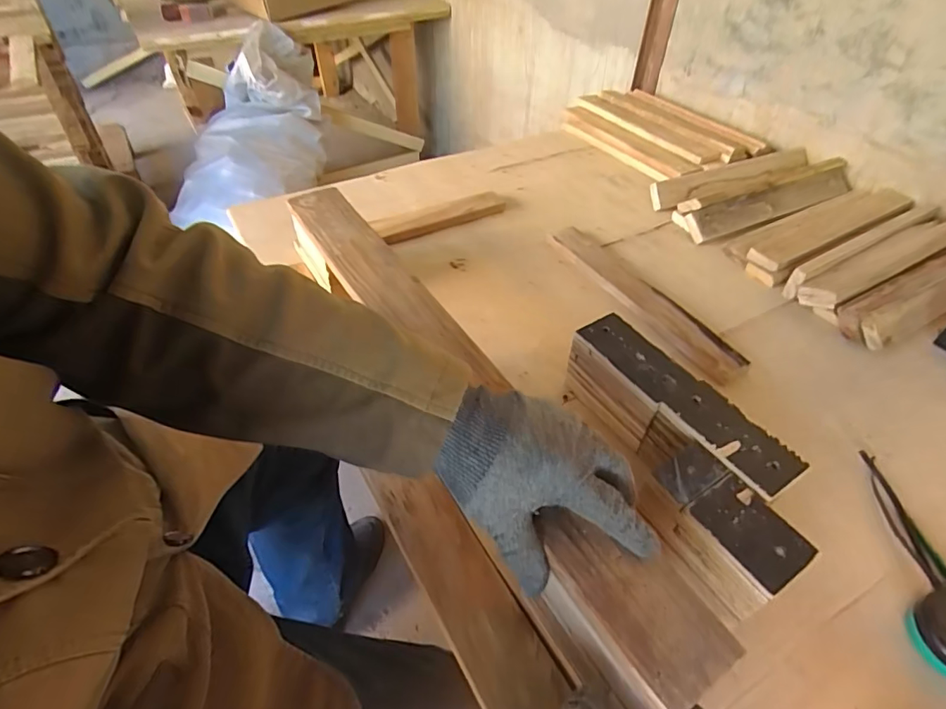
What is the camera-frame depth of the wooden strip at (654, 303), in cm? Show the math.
Opposite edges: (557, 232), (735, 379)
True size across the line of sight ~ 32.4 cm
Size in pixels = sqrt((735 - 557)**2 + (379 - 232)**2) = 231 px
Focal length ~ 500 px
Depth = focal length * true size / size in pixels = 500 * 32.4 / 231 = 70.1 cm
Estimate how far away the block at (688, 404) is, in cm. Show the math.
Opposite edges: (574, 333), (783, 490)
True size across the line of sight ~ 26.7 cm
Size in pixels = sqrt((783 - 574)**2 + (490 - 333)**2) = 261 px
Depth = focal length * true size / size in pixels = 500 * 26.7 / 261 = 51.1 cm
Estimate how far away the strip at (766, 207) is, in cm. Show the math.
Opposite edges: (688, 234), (846, 172)
True size across the line of sight ~ 29.5 cm
Size in pixels = sqrt((846 - 688)**2 + (234 - 172)**2) = 170 px
Depth = focal length * true size / size in pixels = 500 * 29.5 / 170 = 86.8 cm
